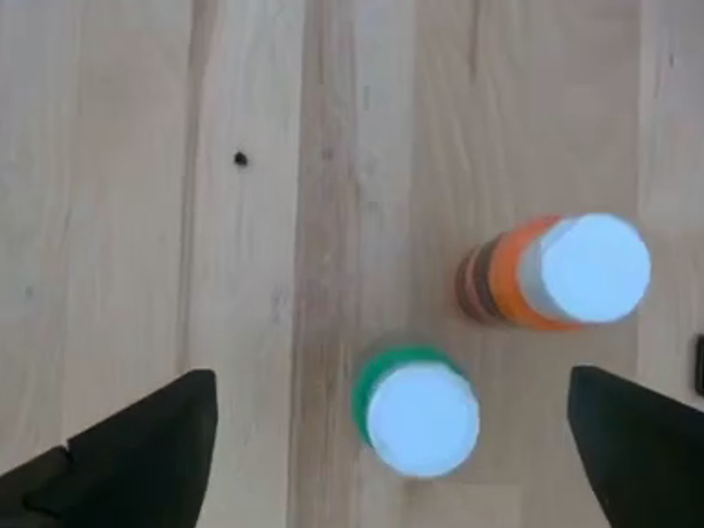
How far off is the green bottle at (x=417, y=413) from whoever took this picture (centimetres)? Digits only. 13.9
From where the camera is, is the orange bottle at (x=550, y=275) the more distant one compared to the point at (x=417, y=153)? no
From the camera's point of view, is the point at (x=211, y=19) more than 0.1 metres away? yes
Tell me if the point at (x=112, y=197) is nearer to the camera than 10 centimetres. no
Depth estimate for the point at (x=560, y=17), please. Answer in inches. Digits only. 9.8
